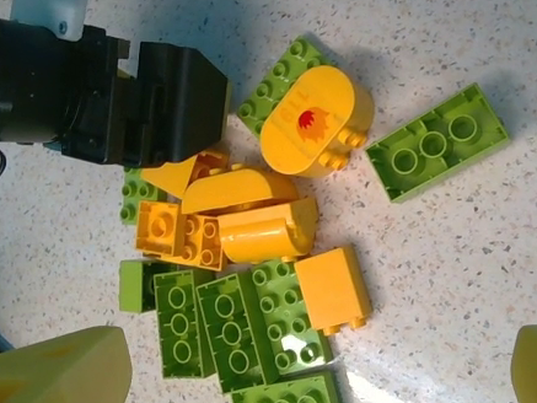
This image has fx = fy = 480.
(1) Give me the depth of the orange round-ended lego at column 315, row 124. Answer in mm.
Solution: About 252 mm from the camera.
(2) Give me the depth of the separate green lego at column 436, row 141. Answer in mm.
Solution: About 239 mm from the camera.
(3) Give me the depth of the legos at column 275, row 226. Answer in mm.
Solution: About 255 mm from the camera.
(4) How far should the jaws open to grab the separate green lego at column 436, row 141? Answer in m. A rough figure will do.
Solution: 0.03 m
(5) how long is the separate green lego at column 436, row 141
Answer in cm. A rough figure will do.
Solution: It measures roughly 6 cm.
